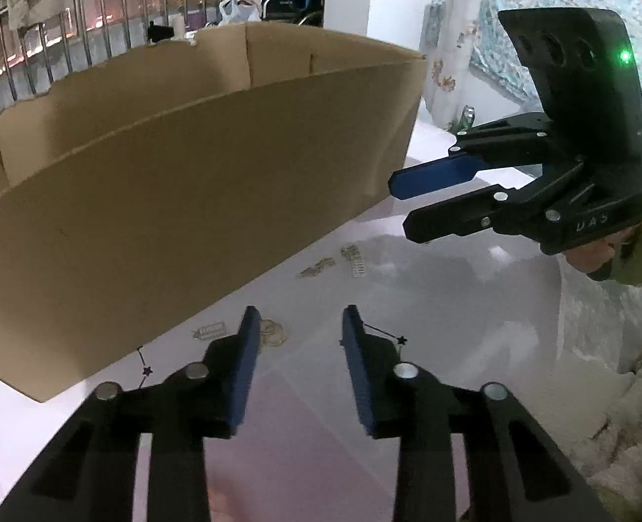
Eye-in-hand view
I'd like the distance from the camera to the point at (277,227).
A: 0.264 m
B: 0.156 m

B: 0.156 m

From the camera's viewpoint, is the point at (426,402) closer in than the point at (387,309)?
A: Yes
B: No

A: Yes

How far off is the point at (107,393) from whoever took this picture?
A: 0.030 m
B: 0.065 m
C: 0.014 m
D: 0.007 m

B: 0.065 m

